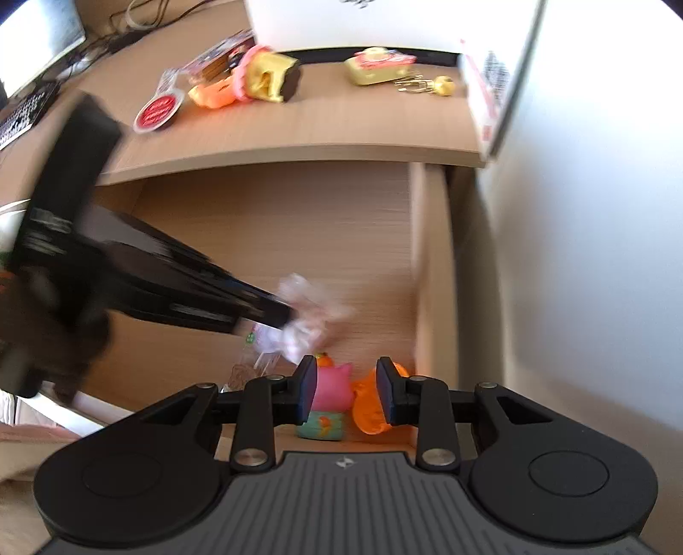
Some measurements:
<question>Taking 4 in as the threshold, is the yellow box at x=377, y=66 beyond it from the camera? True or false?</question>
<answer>true</answer>
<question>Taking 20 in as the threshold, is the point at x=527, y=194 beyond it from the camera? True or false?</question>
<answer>false</answer>
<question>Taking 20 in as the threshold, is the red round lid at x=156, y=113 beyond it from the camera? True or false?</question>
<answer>false</answer>
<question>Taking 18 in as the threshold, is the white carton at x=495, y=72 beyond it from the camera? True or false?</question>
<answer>false</answer>
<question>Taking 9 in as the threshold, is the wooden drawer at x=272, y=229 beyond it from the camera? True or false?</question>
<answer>true</answer>
